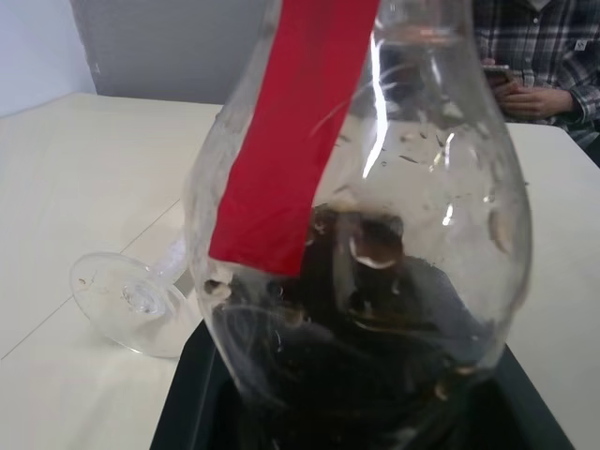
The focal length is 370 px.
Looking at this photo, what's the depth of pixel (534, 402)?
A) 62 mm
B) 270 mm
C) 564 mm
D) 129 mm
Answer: A
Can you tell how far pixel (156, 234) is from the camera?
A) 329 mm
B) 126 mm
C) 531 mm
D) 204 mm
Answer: A
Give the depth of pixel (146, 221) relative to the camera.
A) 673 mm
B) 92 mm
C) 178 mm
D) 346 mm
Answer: D
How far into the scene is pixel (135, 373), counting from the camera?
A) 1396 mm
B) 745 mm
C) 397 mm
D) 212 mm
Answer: D
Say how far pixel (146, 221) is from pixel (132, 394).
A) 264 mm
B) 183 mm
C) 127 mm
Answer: B
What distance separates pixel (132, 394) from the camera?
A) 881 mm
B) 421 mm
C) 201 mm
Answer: C
